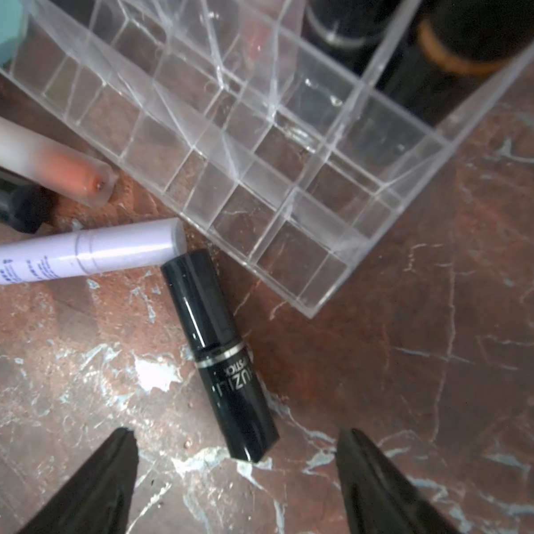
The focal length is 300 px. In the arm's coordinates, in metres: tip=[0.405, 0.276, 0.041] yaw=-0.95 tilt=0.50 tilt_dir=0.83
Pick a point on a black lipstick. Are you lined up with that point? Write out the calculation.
Black lipstick: at (216, 342)
Where the gripper would land: (241, 420)
Offset right in the picture ≈ -0.009 m
Offset up in the picture ≈ 0.026 m
Picture right, in the arm's axes = (cos(yaw), sin(yaw)) = (cos(-0.95), sin(-0.95)) = (0.582, -0.813)
Picture up, in the arm's axes = (-sin(yaw), cos(yaw)) = (0.813, 0.582)
Move = offset right * picture right + offset up * picture up = -0.009 * (0.582, -0.813) + 0.026 * (0.813, 0.582) = (0.016, 0.022) m
New position = tip + move = (0.405, 0.276) + (0.016, 0.022) = (0.421, 0.298) m
Length of the move = sqrt(0.016^2 + 0.022^2) = 0.027 m
Lined up (within 0.02 m)? 0.027 >= 0.02, so no
